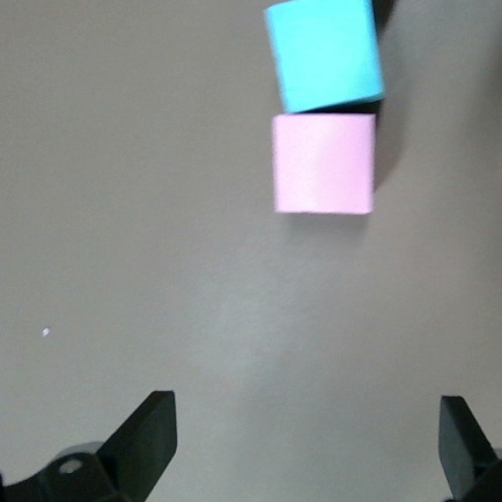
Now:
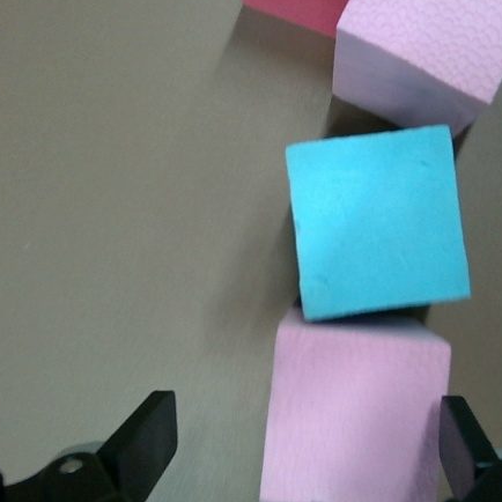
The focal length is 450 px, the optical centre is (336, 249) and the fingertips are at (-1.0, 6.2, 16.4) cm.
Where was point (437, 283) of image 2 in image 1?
[362, 87]
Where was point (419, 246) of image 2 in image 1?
[350, 65]
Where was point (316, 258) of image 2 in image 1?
[292, 77]
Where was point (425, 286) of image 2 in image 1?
[354, 89]
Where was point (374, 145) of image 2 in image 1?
[320, 0]
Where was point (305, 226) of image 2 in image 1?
[285, 57]
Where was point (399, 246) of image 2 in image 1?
[339, 65]
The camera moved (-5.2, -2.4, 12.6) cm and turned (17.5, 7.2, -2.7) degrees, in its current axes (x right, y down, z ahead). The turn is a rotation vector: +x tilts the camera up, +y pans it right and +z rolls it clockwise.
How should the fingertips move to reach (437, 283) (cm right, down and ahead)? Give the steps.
In image 1: (362, 87)
Lens distortion: small
Without the rotation = (362, 87) rotated by (-17.5, -7.2, 2.7) degrees = (309, 231)
Shift in x = 309 − 437 = -128 px
Pixels from centre = 309 − 336 = -27 px
Depth = (focal length × move right − pixels from centre × move ahead) ÷ shift = (450 × (-5.2) − (-27) × 12.6) ÷ (-128) = (-2340 − (-340.2)) ÷ (-128) = -1999.8 ÷ (-128) = 15.6 cm
Right of the camera = (x − centre x) × depth ÷ focal length = (437 − 336) × 15.6 ÷ 450 = 3.5 cm
Down from the camera = (y − centre y) × depth ÷ focal length = (283 − 249) × 15.6 ÷ 450 = 1.2 cm
From the fingertips = (right, down, depth) − fingertips = (3.5, 1.2, 15.6) − (-1.0, 6.2, 16.4) = (4.5, -5.0, -0.8) cm
Would the fingertips close on that exact spot? no
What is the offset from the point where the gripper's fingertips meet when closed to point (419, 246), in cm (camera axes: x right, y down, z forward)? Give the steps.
In image 1: (350, 65)
Lens distortion: small
Without the rotation = (350, 65) rotated by (-17.5, -7.2, 2.7) degrees = (299, 211)
Shift in x = 299 − 419 = -120 px
Pixels from centre = 299 − 336 = -37 px
Depth = (focal length × move right − pixels from centre × move ahead) ÷ shift = (450 × (-5.2) − (-37) × 12.6) ÷ (-120) = (-2340 − (-466.2)) ÷ (-120) = -1873.8 ÷ (-120) = 15.6 cm
Right of the camera = (x − centre x) × depth ÷ focal length = (419 − 336) × 15.6 ÷ 450 = 2.9 cm
Down from the camera = (y − centre y) × depth ÷ focal length = (246 − 249) × 15.6 ÷ 450 = -0.1 cm
From the fingertips = (right, down, depth) − fingertips = (2.9, -0.1, 15.6) − (-1.0, 6.2, 16.4) = (3.9, -6.3, -0.8) cm
Would the fingertips close on that exact spot? no
